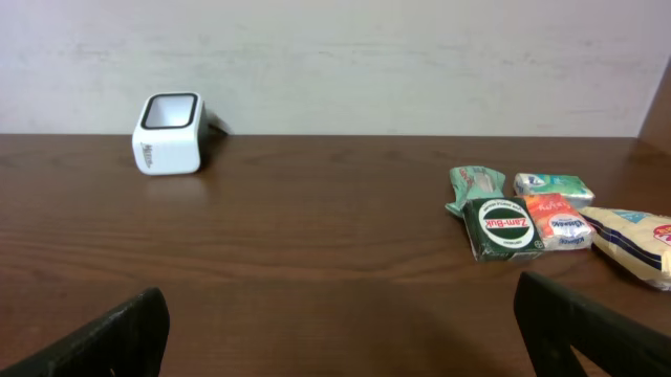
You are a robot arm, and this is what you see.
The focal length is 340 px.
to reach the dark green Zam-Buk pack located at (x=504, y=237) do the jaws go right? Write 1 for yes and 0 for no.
1
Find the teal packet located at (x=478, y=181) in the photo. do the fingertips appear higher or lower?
lower
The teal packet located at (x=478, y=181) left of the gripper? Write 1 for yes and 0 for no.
0
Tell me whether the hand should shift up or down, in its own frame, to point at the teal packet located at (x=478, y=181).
down
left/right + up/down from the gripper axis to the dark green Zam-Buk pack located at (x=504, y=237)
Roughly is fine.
7 in to the right, 4 in down
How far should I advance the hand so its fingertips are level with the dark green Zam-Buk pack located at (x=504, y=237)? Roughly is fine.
8 in
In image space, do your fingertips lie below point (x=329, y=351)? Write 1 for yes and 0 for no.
0
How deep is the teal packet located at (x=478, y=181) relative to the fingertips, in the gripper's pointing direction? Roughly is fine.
12 in
